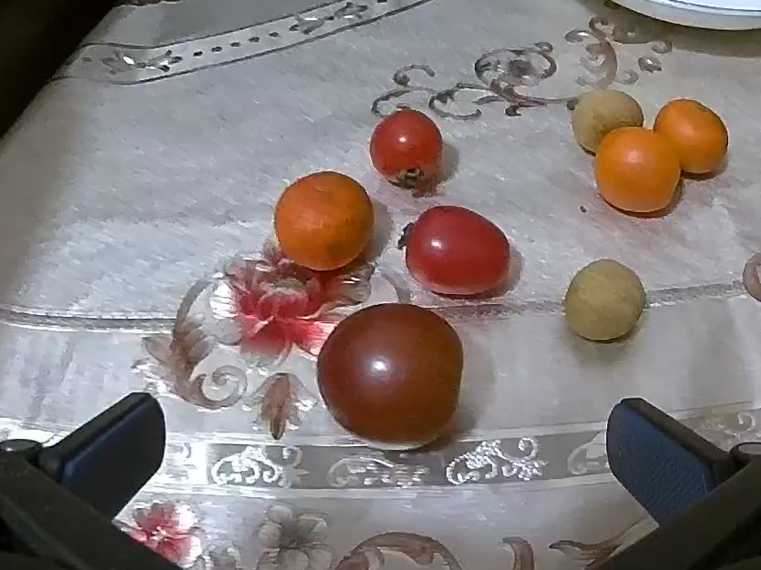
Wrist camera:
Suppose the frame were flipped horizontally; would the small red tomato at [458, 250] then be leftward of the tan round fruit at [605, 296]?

no

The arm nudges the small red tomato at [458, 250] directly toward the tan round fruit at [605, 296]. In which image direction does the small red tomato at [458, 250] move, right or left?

right

